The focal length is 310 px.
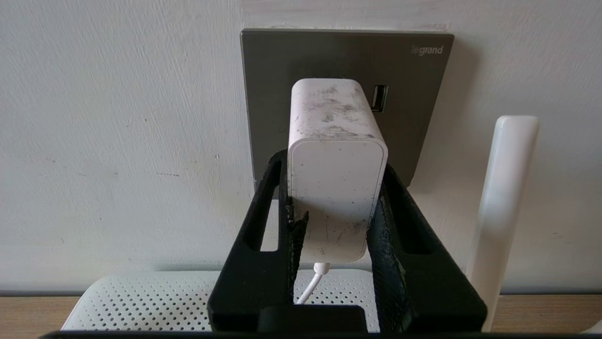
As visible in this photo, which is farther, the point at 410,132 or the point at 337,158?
the point at 410,132

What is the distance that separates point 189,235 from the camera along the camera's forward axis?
0.649ft

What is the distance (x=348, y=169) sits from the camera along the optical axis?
0.09 m

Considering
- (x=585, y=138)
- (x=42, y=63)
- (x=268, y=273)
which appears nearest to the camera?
(x=268, y=273)

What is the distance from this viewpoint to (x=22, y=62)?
135 mm

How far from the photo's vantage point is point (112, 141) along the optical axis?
15.8cm

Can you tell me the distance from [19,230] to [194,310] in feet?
0.41

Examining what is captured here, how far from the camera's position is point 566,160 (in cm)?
17.7

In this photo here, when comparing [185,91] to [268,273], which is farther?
[185,91]

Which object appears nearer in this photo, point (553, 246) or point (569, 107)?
point (569, 107)

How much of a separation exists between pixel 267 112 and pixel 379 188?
2.63 inches

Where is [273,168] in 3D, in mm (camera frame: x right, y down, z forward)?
(-11, -2, 113)

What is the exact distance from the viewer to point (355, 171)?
0.310ft

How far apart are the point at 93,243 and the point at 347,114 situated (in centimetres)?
19.4

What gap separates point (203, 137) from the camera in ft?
0.52

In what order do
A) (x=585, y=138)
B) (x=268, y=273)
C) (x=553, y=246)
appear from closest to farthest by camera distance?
(x=268, y=273)
(x=585, y=138)
(x=553, y=246)

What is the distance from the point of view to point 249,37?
0.12 m

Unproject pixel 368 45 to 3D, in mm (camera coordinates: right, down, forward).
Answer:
(28, -52, 124)

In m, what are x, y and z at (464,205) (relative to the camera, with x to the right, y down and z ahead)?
(0.104, 0.021, 0.192)

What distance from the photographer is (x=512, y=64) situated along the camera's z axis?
144 millimetres

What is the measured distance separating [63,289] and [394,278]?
0.26 metres

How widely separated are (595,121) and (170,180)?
0.782 ft
